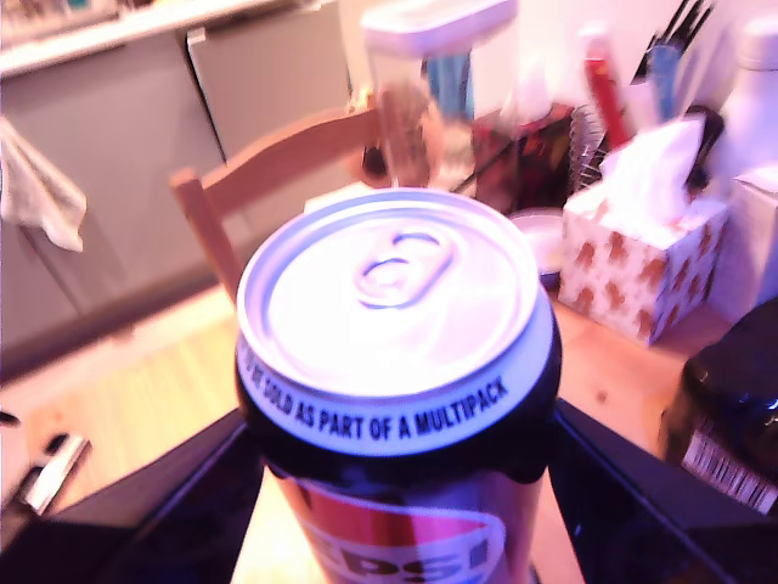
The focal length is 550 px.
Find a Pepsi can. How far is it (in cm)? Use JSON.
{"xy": [398, 359], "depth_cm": 8.4}
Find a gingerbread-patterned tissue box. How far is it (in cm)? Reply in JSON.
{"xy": [633, 276], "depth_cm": 51.4}
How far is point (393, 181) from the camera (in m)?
0.765
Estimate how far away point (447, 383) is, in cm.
8.0
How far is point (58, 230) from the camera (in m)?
1.589
